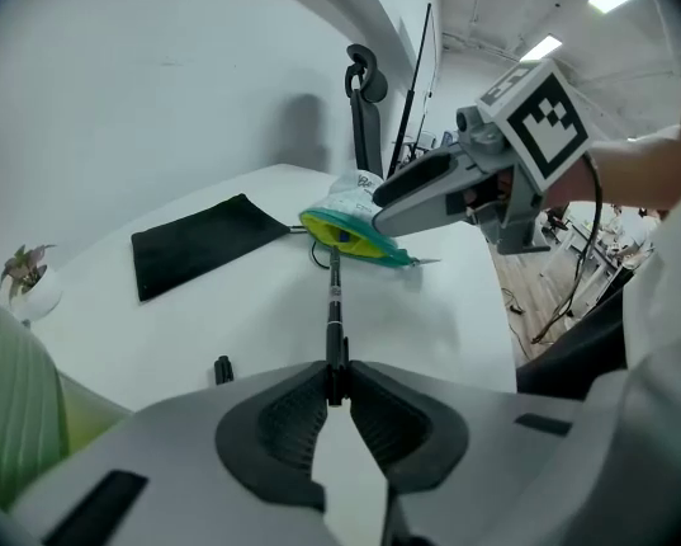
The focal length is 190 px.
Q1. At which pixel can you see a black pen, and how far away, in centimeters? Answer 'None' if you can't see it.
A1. [335, 314], 13.5 cm

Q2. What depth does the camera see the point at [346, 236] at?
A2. 23.9 cm.

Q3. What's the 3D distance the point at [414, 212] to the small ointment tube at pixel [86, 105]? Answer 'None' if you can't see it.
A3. None

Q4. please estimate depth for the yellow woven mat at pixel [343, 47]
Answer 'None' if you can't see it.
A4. None

